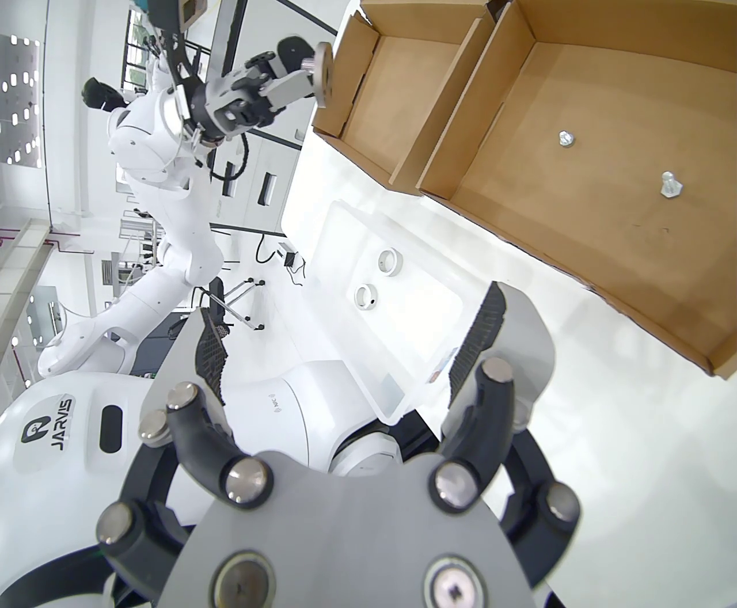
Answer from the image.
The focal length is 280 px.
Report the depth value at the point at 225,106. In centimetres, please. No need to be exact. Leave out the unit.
28
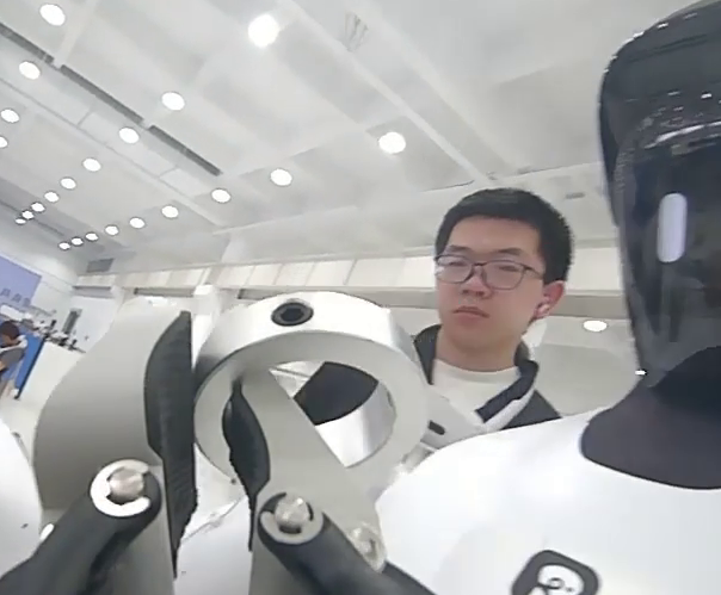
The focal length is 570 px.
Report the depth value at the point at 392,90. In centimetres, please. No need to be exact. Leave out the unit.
569
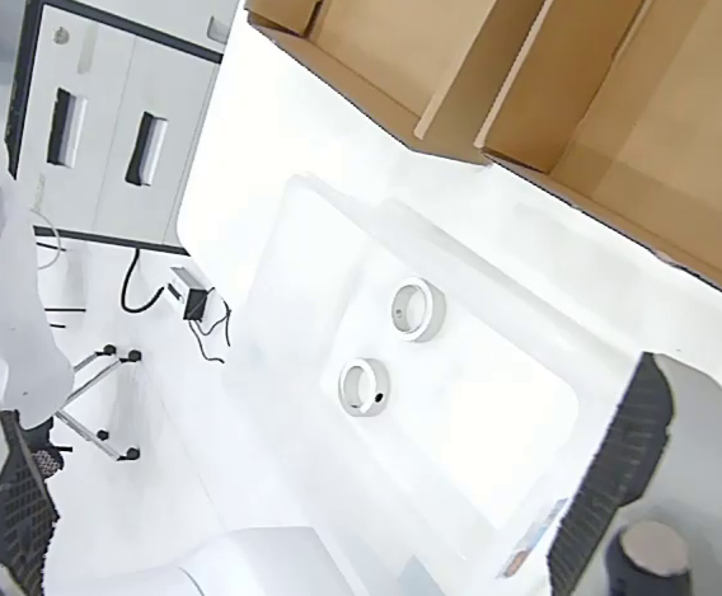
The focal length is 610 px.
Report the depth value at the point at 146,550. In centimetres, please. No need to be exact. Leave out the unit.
294
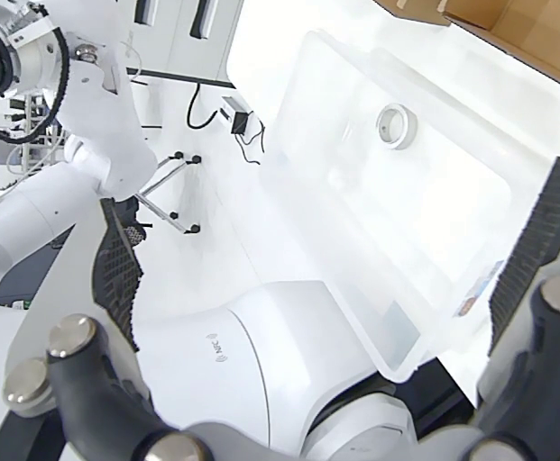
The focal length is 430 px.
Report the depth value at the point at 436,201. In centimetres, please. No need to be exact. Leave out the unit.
42
